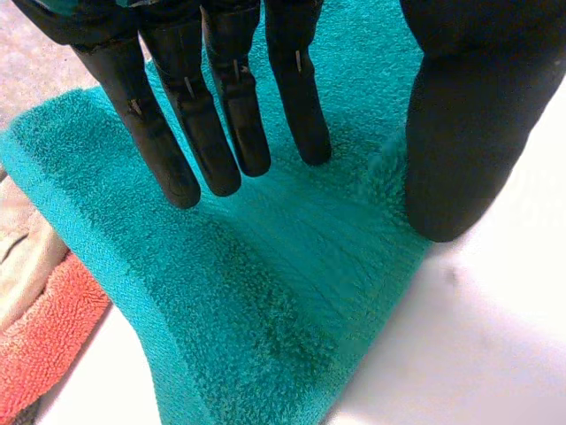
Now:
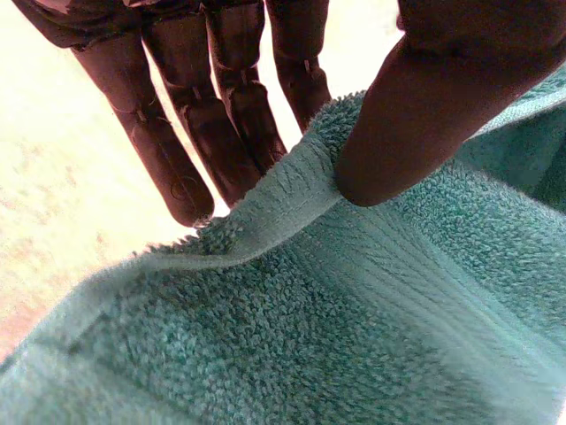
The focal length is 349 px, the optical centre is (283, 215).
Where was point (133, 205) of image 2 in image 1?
[33, 75]
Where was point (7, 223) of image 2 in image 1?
out of view
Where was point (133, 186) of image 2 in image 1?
[25, 49]
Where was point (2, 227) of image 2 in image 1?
out of view
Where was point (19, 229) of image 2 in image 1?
out of view
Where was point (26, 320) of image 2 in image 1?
out of view
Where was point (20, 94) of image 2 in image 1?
out of view
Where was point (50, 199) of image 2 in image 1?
out of view
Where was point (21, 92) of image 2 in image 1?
out of view
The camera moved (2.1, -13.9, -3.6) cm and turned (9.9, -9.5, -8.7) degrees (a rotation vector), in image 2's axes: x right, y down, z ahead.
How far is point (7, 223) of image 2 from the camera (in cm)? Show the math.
Match in image 1: out of view, so can't triangulate
Depth ≈ 52.3 cm
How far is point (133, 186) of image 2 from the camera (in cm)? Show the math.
Match in image 1: (25, 49)
Lens distortion: small
Corrected for the turn = (25, 49) rotated by (-9.9, 9.5, 8.7) degrees = (137, 102)
Parallax in y = 102 - 186 = -84 px
Pixels from centre = 102 - 215 = -113 px
Depth = (focal length * move down - pixels from centre * move ahead) / parallax = (349 * (-13.9) - (-113) * (-3.6)) / (-84) = (-4851.1 - 406.8) / (-84) = -5257.9 / (-84) = 62.6 cm
